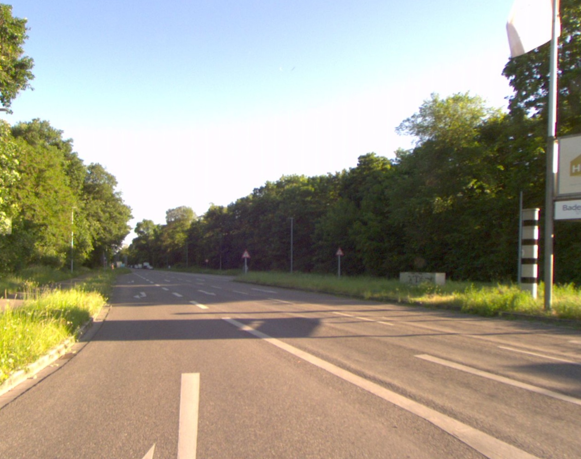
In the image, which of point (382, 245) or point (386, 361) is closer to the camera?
point (386, 361)

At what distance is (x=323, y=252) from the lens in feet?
200

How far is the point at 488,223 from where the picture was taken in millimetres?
34249

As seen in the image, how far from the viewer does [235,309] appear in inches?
596

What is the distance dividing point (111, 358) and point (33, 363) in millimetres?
1467

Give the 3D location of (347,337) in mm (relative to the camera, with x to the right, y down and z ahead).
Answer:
(1222, 2433, 9429)

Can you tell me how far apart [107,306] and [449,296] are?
1370cm

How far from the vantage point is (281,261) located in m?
65.9

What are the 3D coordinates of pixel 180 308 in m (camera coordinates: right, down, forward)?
(-4.27, 3.02, 15.53)

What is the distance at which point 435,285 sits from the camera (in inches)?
711

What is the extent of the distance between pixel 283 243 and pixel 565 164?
2079 inches

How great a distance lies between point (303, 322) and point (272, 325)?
3.08ft

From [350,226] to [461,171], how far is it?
12460 mm

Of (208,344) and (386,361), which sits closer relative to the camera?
(386,361)

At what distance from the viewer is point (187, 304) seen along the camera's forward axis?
16.8 metres

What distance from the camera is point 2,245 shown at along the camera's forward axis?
19311 mm

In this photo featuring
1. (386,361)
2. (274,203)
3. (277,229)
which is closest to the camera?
(386,361)

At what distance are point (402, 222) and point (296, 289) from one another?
1945 centimetres

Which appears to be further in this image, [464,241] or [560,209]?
[464,241]

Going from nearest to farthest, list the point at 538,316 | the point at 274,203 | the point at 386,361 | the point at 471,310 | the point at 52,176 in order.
the point at 386,361, the point at 538,316, the point at 471,310, the point at 52,176, the point at 274,203

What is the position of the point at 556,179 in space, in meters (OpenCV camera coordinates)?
(6.61, -1.19, 11.81)

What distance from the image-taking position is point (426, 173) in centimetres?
3933

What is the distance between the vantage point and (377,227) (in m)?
45.3
